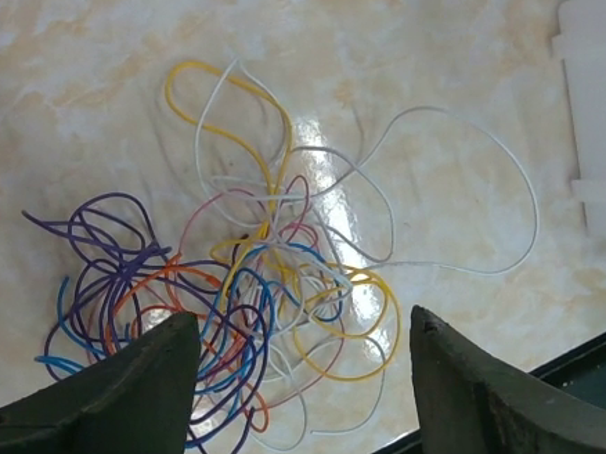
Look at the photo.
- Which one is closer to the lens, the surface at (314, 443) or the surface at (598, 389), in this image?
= surface at (314, 443)
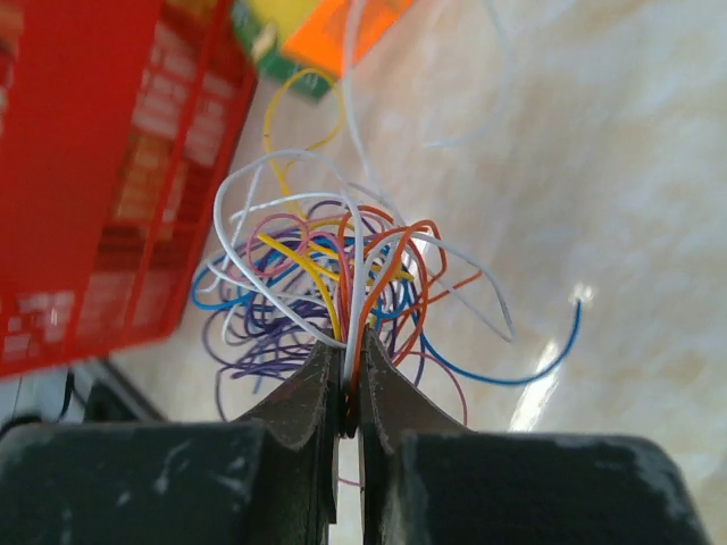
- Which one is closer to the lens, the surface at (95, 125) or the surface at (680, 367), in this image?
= surface at (680, 367)
